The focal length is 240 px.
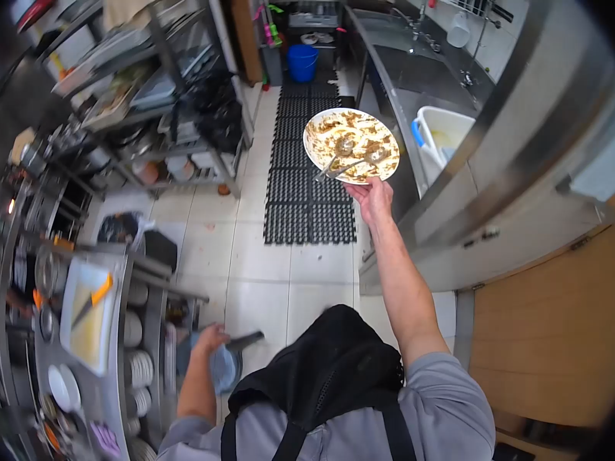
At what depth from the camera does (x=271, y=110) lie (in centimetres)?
200.8

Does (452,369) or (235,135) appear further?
(235,135)

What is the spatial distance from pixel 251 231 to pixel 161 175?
824 mm

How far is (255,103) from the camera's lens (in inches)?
80.95

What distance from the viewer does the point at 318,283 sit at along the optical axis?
1450mm

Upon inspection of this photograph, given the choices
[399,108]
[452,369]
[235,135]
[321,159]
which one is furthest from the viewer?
[235,135]

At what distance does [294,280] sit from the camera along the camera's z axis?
57.18 inches

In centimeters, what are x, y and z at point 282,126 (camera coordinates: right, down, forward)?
(-20.9, -91.5, 192.3)

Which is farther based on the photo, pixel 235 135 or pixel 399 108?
pixel 235 135

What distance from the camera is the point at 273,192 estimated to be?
1684mm

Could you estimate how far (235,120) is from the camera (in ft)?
3.409

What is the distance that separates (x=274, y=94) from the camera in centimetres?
212.0

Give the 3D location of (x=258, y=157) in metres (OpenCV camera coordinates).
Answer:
(-0.383, -0.583, 1.797)

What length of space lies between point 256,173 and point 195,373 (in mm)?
1535

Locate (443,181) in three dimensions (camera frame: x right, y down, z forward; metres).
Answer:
(0.315, -0.113, 0.474)

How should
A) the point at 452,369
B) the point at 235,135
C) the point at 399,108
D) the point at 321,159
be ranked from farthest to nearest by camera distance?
the point at 235,135 > the point at 399,108 > the point at 321,159 > the point at 452,369

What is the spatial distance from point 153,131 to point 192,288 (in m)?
1.071

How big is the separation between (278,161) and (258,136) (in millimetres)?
364

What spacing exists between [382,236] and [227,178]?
129.8 centimetres

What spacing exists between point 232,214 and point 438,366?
159.8 centimetres

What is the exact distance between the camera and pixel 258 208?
64.37 inches

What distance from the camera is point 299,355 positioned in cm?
30.2
